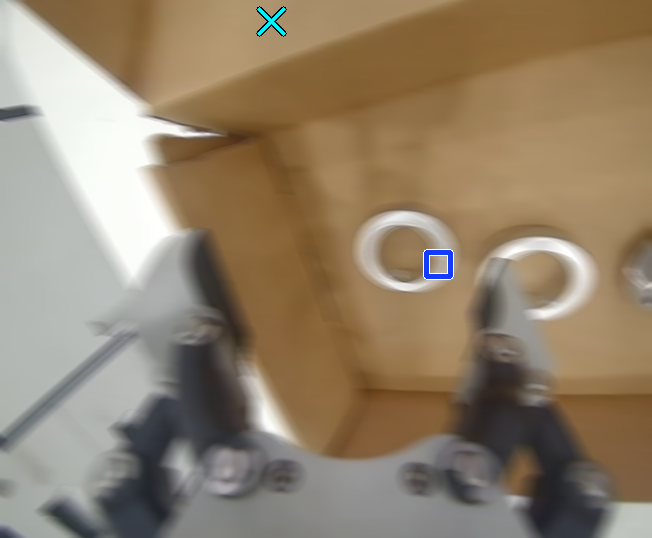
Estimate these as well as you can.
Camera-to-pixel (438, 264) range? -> 0.167 meters
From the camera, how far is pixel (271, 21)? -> 0.090 meters
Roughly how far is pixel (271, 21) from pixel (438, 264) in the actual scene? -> 0.130 meters
